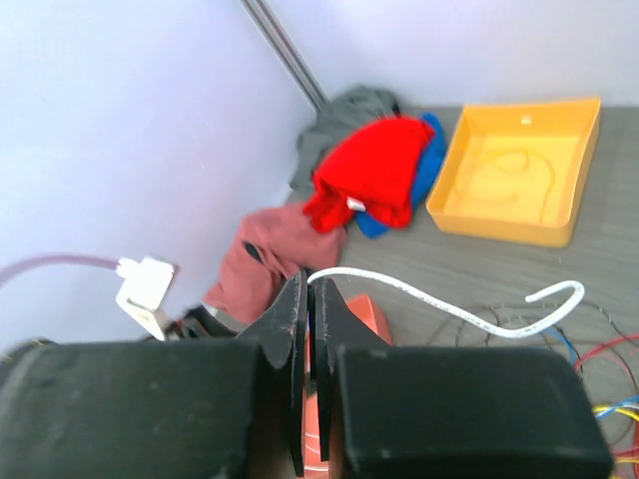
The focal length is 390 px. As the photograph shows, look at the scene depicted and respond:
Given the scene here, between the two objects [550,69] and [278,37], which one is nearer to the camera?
[550,69]

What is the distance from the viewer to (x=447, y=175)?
601 millimetres

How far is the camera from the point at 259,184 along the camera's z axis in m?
0.854

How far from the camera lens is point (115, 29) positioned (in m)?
0.594

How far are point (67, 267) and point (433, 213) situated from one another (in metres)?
0.577

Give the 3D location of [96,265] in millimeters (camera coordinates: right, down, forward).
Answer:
(-378, 45, 653)

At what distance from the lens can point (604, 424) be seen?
1.277ft

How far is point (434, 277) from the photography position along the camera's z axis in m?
0.567

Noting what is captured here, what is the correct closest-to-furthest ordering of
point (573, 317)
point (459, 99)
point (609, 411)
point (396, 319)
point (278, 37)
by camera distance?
point (609, 411) → point (573, 317) → point (396, 319) → point (459, 99) → point (278, 37)

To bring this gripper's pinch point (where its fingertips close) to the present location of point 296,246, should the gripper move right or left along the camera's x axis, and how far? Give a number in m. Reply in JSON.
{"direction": "left", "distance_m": 0.038}

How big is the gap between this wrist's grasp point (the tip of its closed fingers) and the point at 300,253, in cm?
49.8

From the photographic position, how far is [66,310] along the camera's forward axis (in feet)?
2.083

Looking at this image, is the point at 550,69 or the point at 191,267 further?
the point at 191,267

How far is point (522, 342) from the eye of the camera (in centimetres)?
46.6

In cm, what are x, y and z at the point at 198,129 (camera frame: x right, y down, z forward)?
(-22.9, -20.5, 72.6)

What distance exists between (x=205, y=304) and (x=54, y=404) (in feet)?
2.613

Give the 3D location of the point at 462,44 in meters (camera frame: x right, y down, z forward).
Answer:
(0.222, -0.304, 0.606)

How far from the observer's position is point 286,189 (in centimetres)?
89.8

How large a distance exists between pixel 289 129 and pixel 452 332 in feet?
1.885

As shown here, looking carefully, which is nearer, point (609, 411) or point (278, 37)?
point (609, 411)

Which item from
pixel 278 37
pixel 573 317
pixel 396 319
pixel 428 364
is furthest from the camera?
pixel 278 37

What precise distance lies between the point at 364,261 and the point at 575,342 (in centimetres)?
31.0

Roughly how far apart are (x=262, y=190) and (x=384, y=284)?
1.278 ft

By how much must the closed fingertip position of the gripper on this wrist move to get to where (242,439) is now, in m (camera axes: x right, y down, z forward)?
(-0.004, 0.000, -0.116)

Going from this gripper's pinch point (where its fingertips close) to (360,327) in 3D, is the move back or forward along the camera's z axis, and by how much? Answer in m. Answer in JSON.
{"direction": "back", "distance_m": 0.056}

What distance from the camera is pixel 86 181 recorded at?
0.614 m

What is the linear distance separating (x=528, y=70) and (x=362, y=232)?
353 mm
